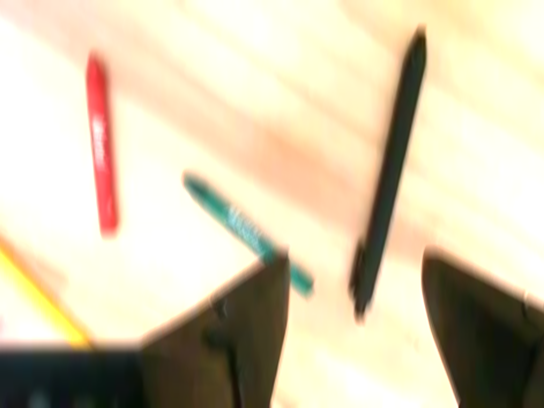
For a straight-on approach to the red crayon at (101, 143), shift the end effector 12.2 centimeters left and 1.8 centimeters up.
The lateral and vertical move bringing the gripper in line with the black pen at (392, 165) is 2.1 centimeters right and 0.9 centimeters up.
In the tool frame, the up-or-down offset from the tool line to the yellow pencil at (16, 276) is 5.7 centimeters down.
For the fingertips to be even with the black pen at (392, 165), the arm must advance 7.8 centimeters.
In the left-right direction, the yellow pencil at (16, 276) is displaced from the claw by 18.6 centimeters left.
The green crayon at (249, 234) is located 10.0 centimeters from the end effector's fingertips.
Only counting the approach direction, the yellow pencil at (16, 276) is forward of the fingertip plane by 8.6 centimeters.
